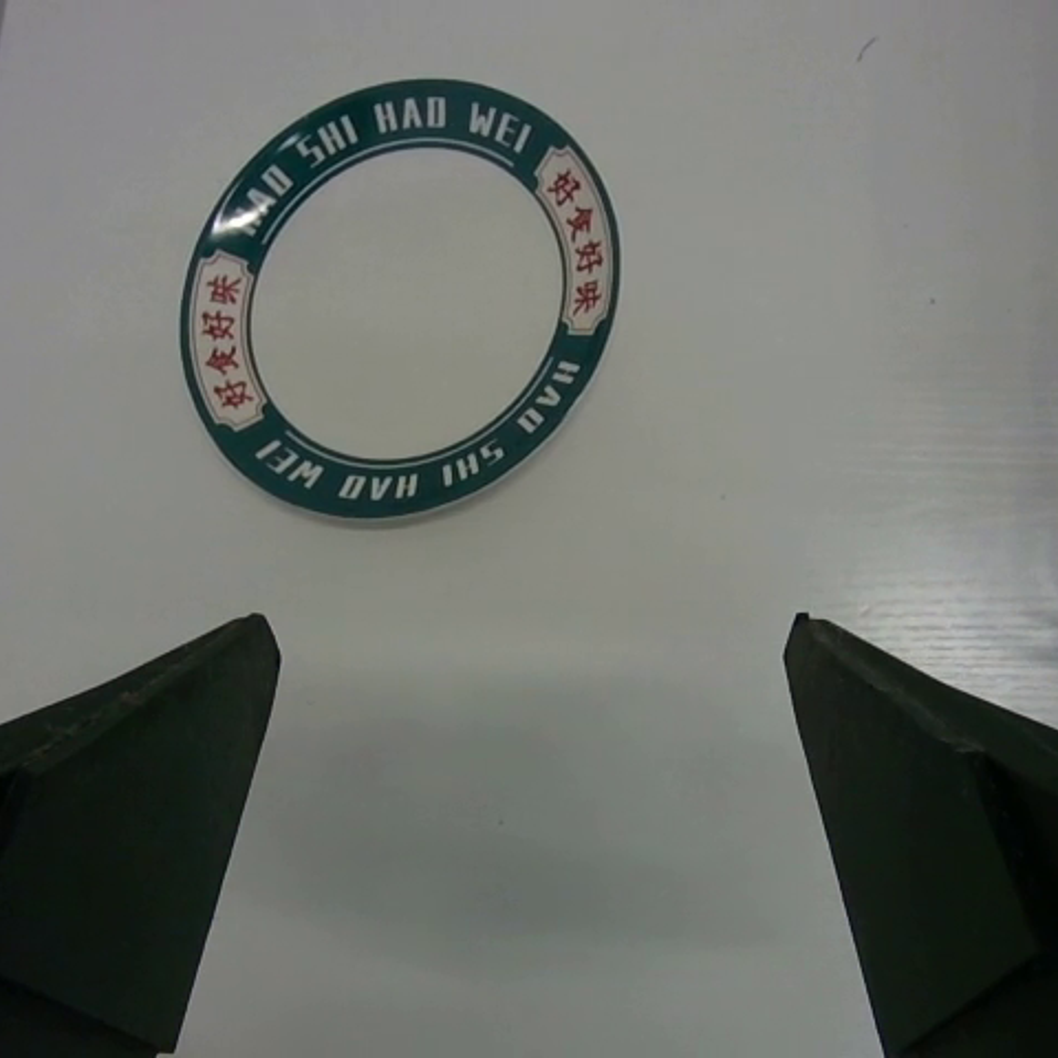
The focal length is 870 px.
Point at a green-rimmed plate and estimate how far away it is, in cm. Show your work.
Position in the image: (400, 298)
Endpoints: (233, 465), (565, 133)
Span in the image = √((565 − 233)² + (465 − 133)²) = 470 px
True span ≈ 18.4 cm
Depth = focal length × true span / span in the image = 870 × 18.4 / 470 = 34.1 cm
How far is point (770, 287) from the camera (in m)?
0.316
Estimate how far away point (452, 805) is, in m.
0.307
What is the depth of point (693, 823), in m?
0.289
